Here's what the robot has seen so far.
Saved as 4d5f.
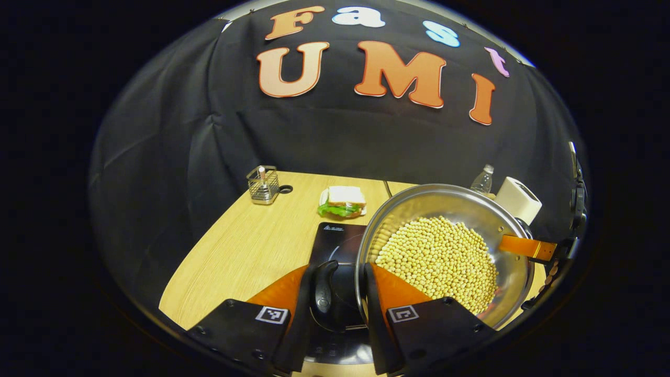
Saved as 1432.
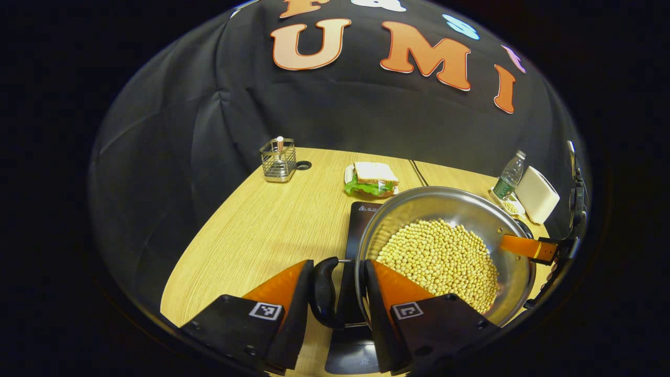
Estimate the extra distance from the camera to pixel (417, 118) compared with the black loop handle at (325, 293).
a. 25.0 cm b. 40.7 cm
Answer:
b. 40.7 cm
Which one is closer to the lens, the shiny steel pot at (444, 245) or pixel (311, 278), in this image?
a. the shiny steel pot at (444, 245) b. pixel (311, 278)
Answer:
b. pixel (311, 278)
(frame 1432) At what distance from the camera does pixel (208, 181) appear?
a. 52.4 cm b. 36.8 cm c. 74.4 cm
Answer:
a. 52.4 cm
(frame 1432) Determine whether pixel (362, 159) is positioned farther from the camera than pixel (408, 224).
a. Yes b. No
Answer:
a. Yes
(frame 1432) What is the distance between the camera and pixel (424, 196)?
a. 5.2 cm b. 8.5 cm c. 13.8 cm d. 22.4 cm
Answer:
d. 22.4 cm
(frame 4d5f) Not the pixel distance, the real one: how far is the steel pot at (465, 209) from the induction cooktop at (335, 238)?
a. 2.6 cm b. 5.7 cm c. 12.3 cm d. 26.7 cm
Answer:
d. 26.7 cm
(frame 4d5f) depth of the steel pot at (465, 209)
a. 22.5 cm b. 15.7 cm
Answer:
a. 22.5 cm
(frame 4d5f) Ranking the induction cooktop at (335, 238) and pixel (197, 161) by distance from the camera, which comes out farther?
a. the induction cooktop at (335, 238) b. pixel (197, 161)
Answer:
b. pixel (197, 161)
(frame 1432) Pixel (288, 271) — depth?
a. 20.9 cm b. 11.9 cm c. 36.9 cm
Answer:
b. 11.9 cm
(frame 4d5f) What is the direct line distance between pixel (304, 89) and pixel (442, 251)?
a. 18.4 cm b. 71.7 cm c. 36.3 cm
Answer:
b. 71.7 cm
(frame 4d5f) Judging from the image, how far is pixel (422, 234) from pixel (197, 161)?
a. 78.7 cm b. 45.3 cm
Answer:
a. 78.7 cm
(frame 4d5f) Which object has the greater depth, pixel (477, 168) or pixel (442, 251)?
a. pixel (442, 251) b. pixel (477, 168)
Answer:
b. pixel (477, 168)
